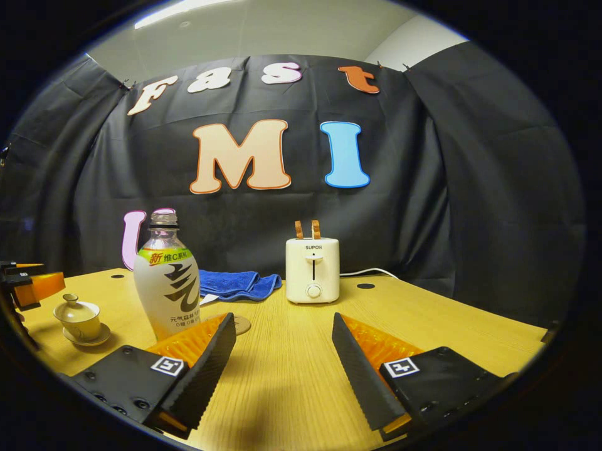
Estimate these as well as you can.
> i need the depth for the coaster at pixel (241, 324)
~29.6 centimetres.
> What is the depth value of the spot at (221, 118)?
~63.1 centimetres.
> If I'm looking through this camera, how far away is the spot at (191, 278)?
~14.3 centimetres.
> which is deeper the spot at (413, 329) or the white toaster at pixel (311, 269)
The white toaster at pixel (311, 269).
